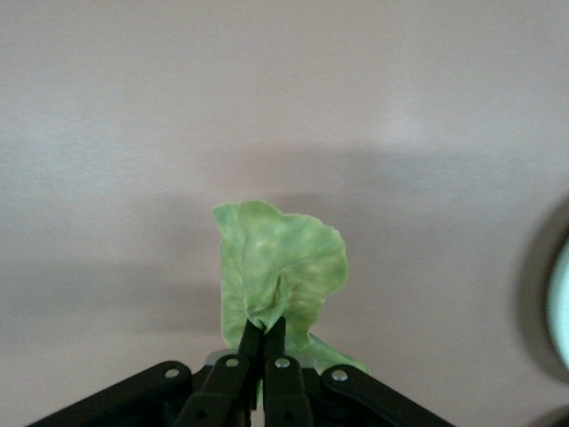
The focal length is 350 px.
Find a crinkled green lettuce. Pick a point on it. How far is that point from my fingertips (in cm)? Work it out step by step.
Where the fingertips would meet: at (265, 347), depth ≈ 16.4 cm
Crinkled green lettuce: at (283, 260), depth ≈ 14.1 cm
Ahead = object depth - fingertip depth = 14.1 - 16.4 = -2.3 cm
Right of the fingertips ≈ 0.9 cm
Down from the fingertips ≈ -4.5 cm
Straight-line distance = sqrt(ahead^2 + right^2 + down^2) = sqrt((-2.3)^2 + 0.9^2 + (-4.5)^2) = 5.1 cm
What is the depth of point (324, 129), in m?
0.242
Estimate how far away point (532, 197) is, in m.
0.274
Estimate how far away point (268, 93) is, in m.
0.233
